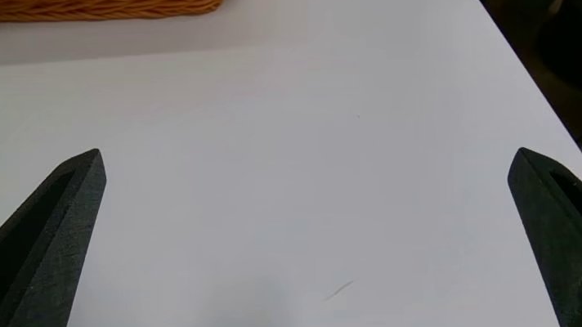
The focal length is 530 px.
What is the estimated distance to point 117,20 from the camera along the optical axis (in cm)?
40.0

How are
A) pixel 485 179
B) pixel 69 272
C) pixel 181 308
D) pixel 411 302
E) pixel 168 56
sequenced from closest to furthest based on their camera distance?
pixel 69 272 → pixel 181 308 → pixel 411 302 → pixel 485 179 → pixel 168 56

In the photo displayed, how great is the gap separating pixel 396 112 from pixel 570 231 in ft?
0.96

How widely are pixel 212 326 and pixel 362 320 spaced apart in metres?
0.08

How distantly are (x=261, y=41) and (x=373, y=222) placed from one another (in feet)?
0.56

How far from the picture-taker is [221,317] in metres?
0.27

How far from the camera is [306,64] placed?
40.0 centimetres

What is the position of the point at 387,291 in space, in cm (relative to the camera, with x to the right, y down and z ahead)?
(5.4, 7.2, 29.7)

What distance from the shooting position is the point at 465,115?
39.0 centimetres

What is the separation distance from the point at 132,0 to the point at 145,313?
0.762 ft

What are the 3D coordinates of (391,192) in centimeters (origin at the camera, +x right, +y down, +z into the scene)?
(6.3, 1.9, 34.0)

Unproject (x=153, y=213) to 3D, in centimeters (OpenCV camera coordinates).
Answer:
(-8.1, 3.0, 30.6)

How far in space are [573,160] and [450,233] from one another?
0.391 feet

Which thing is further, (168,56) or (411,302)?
(168,56)

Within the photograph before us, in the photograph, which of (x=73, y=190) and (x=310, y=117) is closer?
(x=73, y=190)

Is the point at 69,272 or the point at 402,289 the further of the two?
the point at 402,289

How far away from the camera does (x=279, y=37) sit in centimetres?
41.5

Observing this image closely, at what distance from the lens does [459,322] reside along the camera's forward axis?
11.51 inches

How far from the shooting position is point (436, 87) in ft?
1.32

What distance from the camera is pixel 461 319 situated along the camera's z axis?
294 mm

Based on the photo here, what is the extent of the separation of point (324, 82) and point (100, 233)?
190 millimetres

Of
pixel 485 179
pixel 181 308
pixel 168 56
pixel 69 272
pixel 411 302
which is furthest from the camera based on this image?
pixel 168 56

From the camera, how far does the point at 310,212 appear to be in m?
0.32
